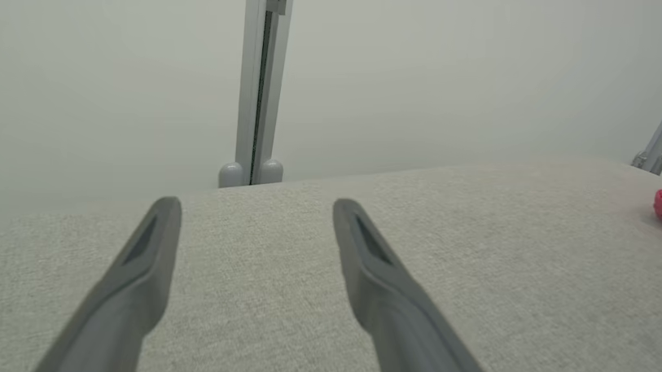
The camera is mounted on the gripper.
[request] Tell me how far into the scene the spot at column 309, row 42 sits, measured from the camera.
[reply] 601 mm.
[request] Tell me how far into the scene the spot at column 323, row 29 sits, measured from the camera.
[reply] 600 mm.
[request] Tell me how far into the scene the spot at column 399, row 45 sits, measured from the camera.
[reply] 674 mm.
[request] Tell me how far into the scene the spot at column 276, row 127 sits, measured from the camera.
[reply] 650 mm.
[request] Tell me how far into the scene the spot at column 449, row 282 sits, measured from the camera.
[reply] 255 mm.
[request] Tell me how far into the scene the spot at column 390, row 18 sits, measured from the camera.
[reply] 640 mm.
